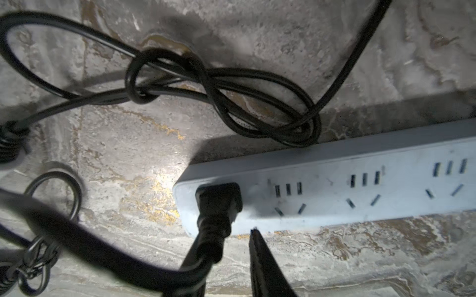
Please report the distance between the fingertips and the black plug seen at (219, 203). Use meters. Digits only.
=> 0.021
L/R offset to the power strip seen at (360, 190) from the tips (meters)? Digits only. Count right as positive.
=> 0.078
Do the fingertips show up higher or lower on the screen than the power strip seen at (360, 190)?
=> lower
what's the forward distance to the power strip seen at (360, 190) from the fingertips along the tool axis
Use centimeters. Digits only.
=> 1.7
